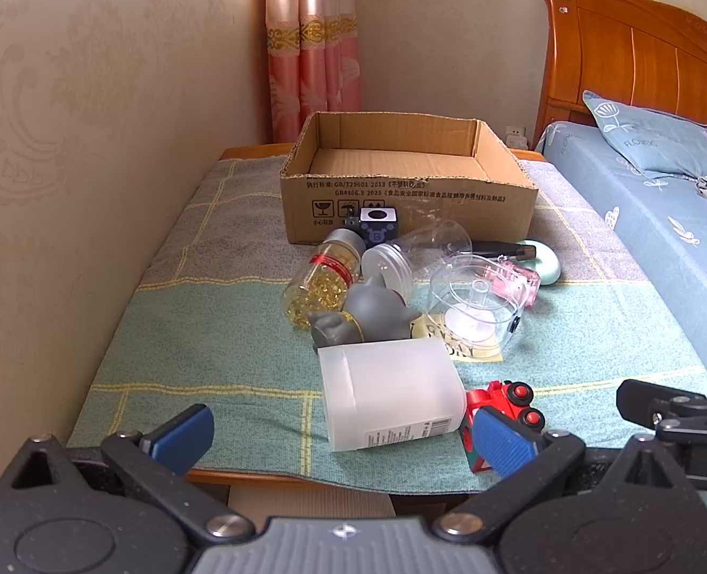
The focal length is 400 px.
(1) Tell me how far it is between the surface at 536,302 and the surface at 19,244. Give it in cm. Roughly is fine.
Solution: 43
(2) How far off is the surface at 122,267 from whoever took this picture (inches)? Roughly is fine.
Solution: 14
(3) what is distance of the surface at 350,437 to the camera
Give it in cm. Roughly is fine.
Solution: 22
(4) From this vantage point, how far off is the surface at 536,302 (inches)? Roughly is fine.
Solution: 14
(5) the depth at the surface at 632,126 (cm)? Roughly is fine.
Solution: 105
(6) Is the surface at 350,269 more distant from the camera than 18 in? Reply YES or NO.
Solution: NO
